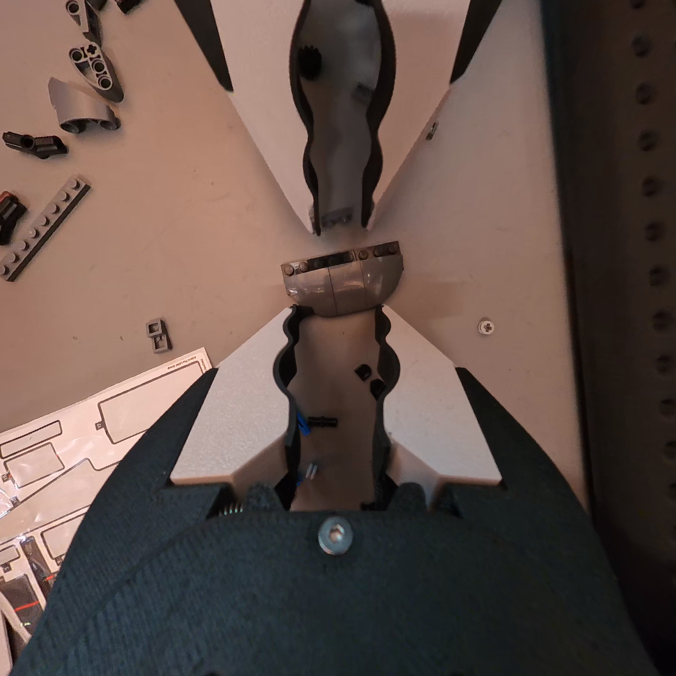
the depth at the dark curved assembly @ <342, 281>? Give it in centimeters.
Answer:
~14.6 cm
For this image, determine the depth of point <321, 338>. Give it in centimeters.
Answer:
~15.6 cm
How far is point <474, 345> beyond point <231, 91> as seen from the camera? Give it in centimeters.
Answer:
~7.2 cm
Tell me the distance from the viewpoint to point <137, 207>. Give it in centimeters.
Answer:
~14.9 cm
